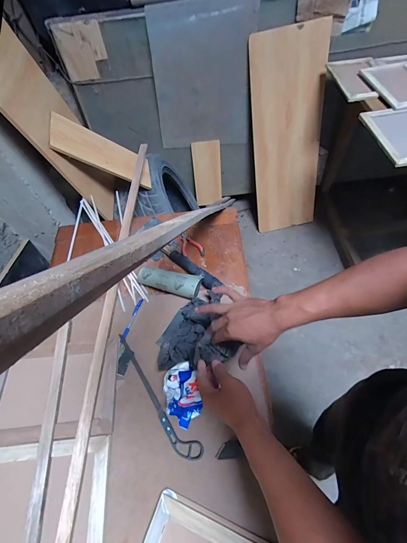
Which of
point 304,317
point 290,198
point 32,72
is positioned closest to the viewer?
point 304,317

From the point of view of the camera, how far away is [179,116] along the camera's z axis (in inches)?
54.15

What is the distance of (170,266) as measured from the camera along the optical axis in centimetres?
82.2

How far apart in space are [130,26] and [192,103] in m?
0.372

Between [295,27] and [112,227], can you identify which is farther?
[295,27]

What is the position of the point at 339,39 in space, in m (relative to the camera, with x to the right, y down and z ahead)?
(0.591, -1.007, 1.183)

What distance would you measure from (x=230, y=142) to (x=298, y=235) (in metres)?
0.702

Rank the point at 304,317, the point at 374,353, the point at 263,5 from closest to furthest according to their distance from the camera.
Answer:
the point at 304,317 < the point at 263,5 < the point at 374,353

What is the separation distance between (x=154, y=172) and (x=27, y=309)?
46.03 inches

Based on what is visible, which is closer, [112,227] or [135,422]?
[135,422]

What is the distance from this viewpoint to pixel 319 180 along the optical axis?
1.789 m

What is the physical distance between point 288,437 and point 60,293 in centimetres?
135.1

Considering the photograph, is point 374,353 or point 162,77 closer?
point 162,77

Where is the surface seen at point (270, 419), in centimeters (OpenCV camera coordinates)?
(14.8, 32.8, 60.4)

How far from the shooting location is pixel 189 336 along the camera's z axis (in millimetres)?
634

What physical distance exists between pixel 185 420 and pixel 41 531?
318 millimetres

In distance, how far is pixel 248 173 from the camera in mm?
1637

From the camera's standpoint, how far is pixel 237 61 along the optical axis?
4.000ft

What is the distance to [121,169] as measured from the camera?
1.030m

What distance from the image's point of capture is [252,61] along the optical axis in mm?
1222

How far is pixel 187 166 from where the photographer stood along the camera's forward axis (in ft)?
5.175

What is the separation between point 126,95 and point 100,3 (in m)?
0.329

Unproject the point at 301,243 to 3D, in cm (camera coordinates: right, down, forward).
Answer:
(61.3, -17.7, 170.7)
